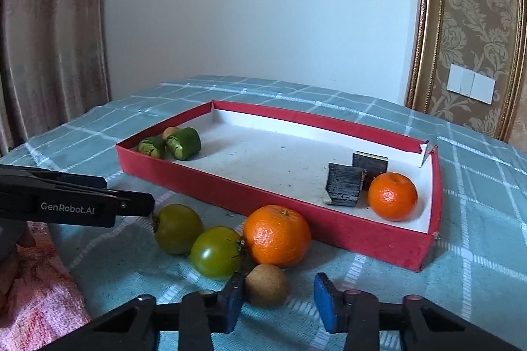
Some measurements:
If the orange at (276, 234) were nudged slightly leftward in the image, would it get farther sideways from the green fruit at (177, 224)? No
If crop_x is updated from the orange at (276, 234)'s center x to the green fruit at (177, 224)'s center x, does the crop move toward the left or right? Left
